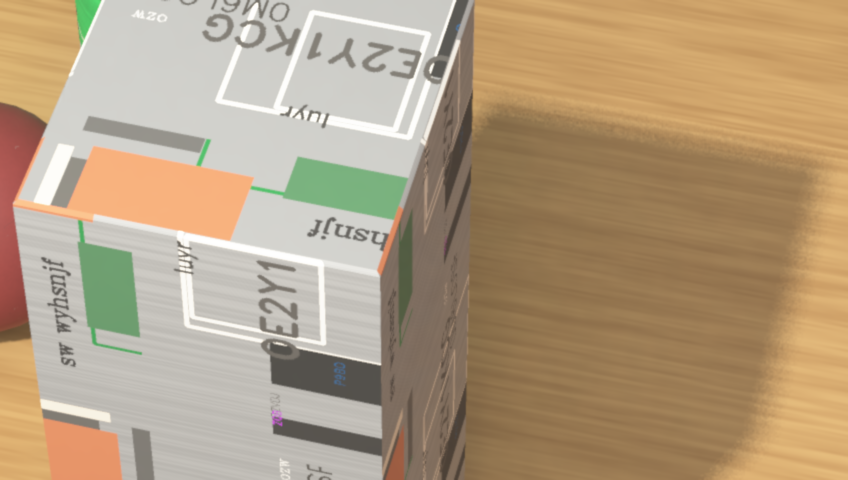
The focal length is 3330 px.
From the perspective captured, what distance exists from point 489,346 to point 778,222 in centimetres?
8.3

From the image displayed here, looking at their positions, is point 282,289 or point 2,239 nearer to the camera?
point 282,289

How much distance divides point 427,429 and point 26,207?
0.119m

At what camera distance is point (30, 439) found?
31.34 inches

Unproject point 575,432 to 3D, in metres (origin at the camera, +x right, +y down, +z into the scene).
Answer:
(0.036, 0.046, 0.798)

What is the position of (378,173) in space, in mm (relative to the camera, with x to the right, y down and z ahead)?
(-8, -12, 607)

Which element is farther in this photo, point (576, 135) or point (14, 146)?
point (576, 135)

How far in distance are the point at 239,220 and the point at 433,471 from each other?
0.123 metres

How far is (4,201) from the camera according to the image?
777 millimetres

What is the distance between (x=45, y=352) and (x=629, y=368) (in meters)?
0.214

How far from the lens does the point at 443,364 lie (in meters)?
0.689

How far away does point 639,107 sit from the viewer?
2.838ft

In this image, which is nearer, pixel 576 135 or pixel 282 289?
pixel 282 289

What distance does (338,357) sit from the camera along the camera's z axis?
0.613m

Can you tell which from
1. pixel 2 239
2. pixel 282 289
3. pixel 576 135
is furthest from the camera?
pixel 576 135

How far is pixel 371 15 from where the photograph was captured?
2.073ft

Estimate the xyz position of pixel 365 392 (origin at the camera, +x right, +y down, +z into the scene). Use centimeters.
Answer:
(-1.1, 2.8, 61.9)

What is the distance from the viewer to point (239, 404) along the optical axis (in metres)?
0.632

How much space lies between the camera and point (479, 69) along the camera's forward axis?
0.873 m

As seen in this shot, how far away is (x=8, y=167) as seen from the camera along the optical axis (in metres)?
0.780

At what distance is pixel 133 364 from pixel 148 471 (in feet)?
0.112

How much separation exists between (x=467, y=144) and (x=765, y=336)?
0.176 m

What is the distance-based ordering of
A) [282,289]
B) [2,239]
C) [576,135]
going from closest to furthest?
[282,289] < [2,239] < [576,135]
